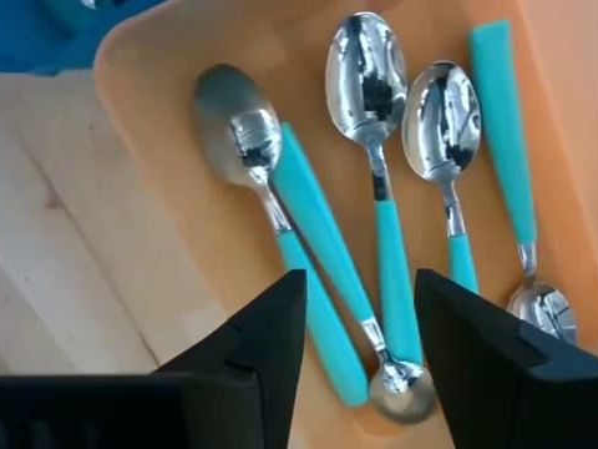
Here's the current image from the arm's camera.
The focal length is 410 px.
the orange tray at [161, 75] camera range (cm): 20
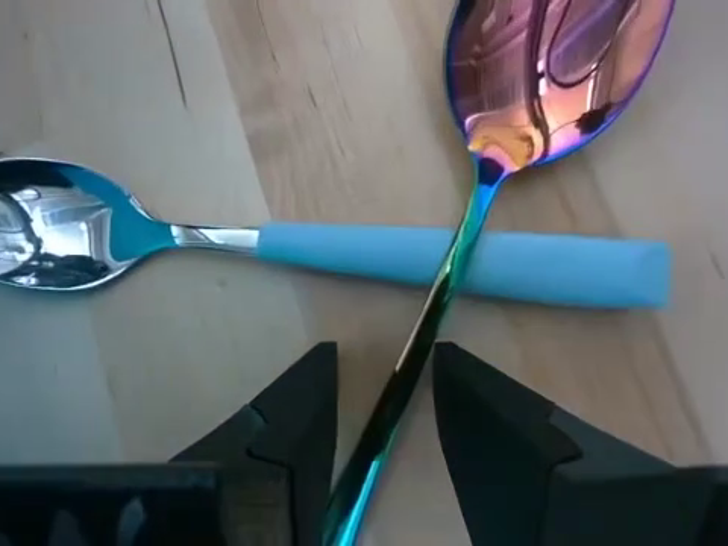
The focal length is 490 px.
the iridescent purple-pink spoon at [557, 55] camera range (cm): 10
